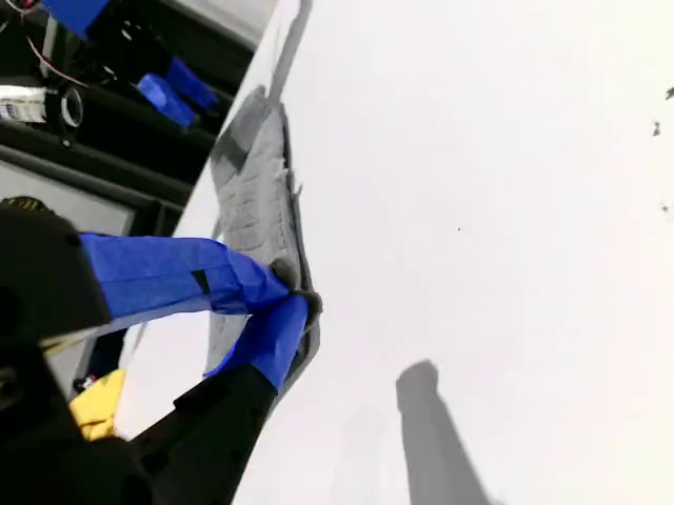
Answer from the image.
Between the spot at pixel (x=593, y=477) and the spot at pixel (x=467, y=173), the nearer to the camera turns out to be the spot at pixel (x=593, y=477).
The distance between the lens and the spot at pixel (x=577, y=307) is 10.8 centimeters.
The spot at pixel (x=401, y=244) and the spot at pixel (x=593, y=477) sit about 10.1 centimeters from each other.
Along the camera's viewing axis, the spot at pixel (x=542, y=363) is 11.2 centimeters out.
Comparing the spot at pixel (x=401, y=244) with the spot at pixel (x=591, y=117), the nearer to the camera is the spot at pixel (x=591, y=117).
